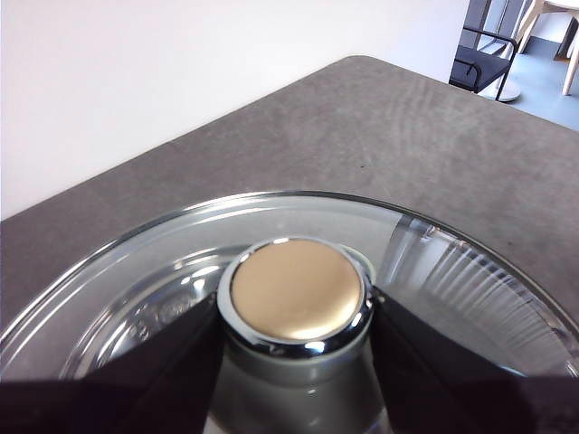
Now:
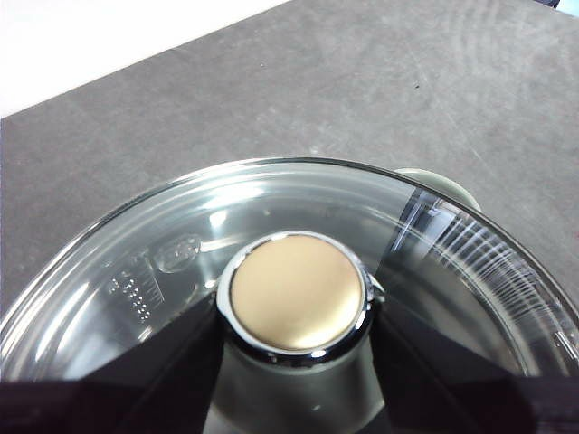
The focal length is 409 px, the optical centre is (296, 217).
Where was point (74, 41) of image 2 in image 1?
[93, 143]
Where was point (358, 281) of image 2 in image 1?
moved
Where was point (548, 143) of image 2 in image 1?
[462, 208]
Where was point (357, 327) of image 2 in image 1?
moved
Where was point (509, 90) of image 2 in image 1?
[435, 167]
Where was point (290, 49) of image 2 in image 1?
[263, 138]
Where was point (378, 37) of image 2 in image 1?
[334, 126]
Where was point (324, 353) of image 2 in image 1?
moved
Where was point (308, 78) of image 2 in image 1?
[276, 162]
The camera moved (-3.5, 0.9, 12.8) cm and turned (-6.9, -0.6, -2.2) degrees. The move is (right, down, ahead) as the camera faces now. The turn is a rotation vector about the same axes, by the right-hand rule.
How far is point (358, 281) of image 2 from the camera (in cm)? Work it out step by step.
Match in image 1: it moved, so can't triangulate
Depth ≈ 10.9 cm
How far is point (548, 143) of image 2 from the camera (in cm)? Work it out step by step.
Match in image 1: (462, 208)
Lens distortion: small
With the camera's turn undone = (462, 208) rotated by (6.9, 0.6, 2.2) degrees = (470, 165)
Shift in x = 470 - 548 = -78 px
Pixels from centre = 470 - 296 = 174 px
Depth = (focal length · move right - pixels from centre · move ahead) / shift = (409 · (-3.5) - 174 · 12.8) / (-78) = (-1431.5 - 2227.2) / (-78) = -3658.7 / (-78) = 46.9 cm
